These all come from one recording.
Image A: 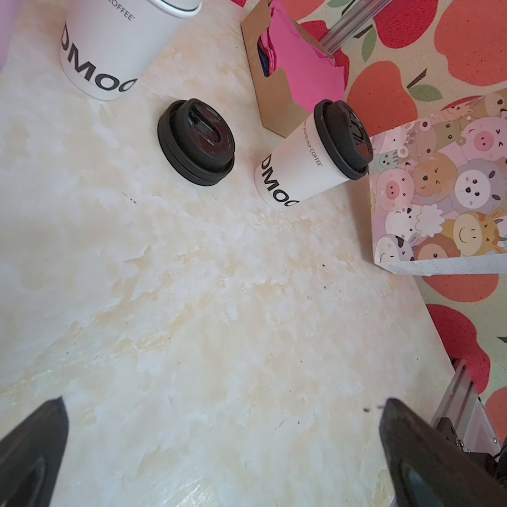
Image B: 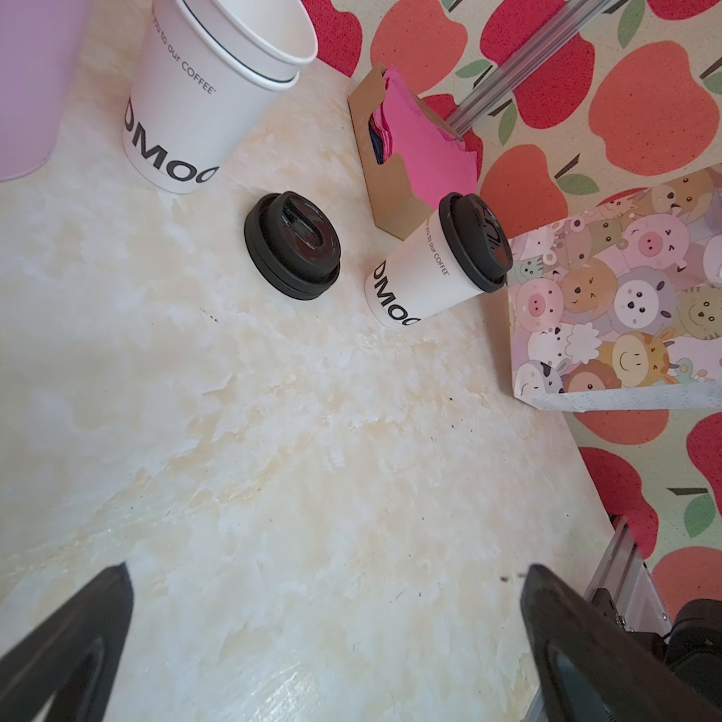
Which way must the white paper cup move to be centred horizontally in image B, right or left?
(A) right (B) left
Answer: A
